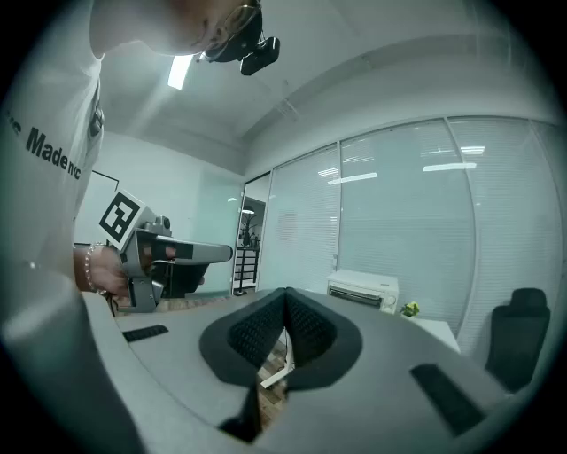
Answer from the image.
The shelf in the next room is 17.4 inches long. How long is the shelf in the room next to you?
The shelf in the next room is 17.4 inches long.
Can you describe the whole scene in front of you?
I'm looking at an indoor room with white walls and large glass panels, seen past the dark textured jaws of my gripper. Someone in a white shirt stands on the left, holding a handheld device with a black-and-white square marker on it. Some furniture and a white appliance are further back.
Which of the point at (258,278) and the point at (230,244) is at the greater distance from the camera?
It would be the point at (230,244).
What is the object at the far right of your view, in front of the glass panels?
A black office chair
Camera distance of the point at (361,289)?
Somewhere near 0.59 m.
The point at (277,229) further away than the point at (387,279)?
Yes.
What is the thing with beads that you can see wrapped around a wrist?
A beaded bracelet
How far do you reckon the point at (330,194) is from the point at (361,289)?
0.88 m
